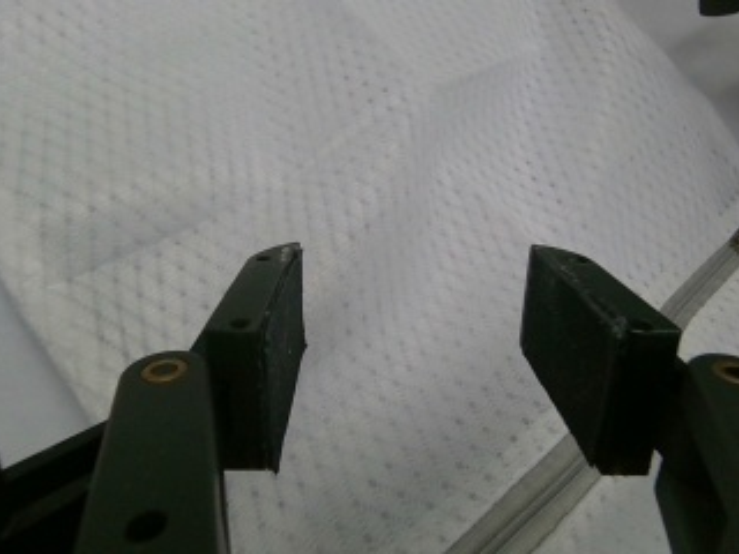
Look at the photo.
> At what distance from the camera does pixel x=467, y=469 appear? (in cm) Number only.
14.9
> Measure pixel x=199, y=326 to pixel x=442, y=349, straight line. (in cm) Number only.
7.5
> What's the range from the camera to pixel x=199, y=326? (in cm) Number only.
14.1
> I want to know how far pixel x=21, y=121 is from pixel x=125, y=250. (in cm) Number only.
5.1
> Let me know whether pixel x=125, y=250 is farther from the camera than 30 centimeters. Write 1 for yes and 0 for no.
0
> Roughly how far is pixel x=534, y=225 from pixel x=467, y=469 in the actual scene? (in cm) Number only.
9.4
